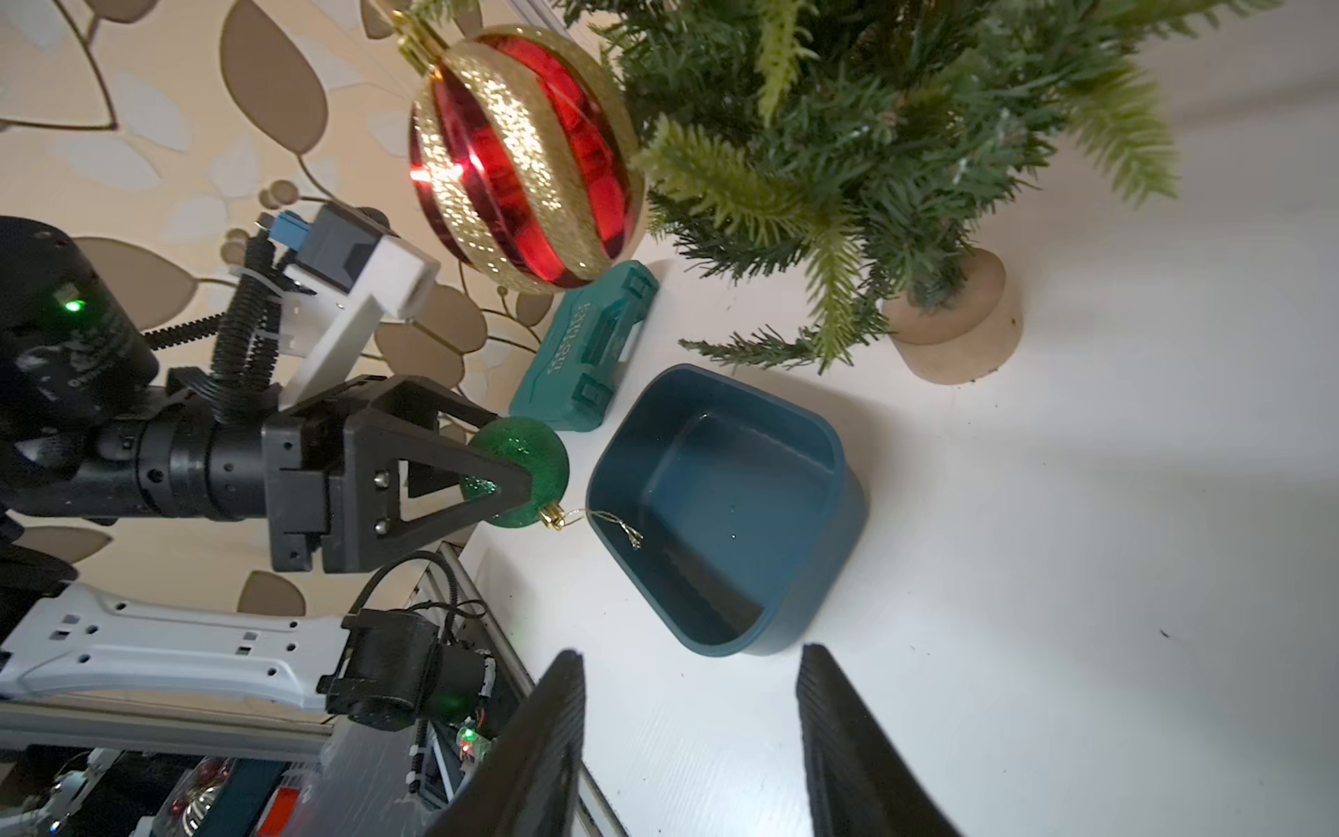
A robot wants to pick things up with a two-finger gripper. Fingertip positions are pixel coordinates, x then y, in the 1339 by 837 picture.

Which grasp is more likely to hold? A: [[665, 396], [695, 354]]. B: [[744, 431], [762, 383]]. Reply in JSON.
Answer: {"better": "B", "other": "finger_hits_object"}

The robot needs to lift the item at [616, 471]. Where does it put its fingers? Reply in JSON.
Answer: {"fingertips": [[633, 594], [660, 543]]}

